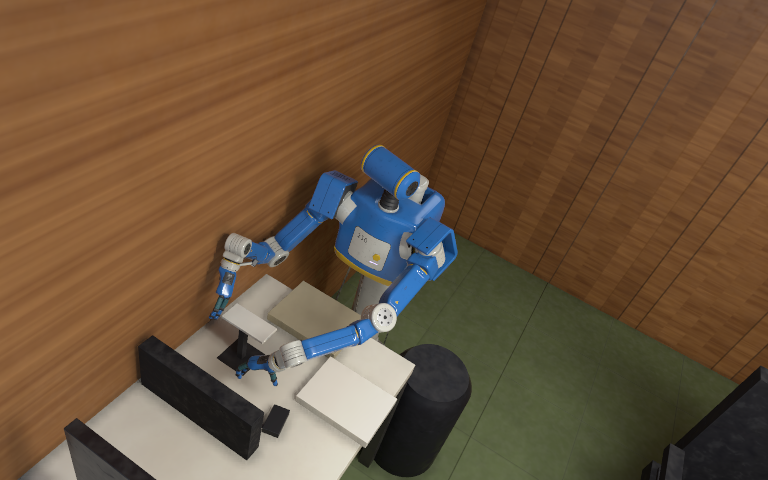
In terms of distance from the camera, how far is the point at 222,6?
1407 mm

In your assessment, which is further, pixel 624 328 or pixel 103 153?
pixel 624 328

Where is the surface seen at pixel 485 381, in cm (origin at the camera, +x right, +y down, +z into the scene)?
(58.3, 81.3, 322.6)

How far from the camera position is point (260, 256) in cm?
207.7

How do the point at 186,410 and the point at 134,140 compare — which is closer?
the point at 134,140

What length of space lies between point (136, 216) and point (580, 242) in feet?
9.79

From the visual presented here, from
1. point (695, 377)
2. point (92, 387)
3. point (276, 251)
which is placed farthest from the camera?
point (695, 377)

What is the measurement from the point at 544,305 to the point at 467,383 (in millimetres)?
1596

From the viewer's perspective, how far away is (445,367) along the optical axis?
2.46 metres

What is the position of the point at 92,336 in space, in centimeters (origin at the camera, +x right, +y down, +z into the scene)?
(-82.7, 27.4, 159.4)

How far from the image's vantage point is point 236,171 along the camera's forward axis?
1831mm

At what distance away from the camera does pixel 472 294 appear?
12.308 feet

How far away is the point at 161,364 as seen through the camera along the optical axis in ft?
5.79

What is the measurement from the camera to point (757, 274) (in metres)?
3.29

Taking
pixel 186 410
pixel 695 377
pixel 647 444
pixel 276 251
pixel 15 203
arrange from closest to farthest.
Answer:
pixel 15 203 < pixel 186 410 < pixel 276 251 < pixel 647 444 < pixel 695 377

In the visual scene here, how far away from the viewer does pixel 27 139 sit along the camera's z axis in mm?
1112

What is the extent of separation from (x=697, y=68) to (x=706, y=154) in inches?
18.96

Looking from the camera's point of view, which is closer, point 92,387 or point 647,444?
point 92,387

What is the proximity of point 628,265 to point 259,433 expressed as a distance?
2771 mm

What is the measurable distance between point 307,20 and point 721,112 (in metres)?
2.36

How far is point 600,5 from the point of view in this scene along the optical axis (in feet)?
9.87

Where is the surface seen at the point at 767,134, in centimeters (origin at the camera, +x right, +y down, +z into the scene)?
(199.5, -54.9, 292.2)

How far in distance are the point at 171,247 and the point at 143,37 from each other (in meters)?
0.68
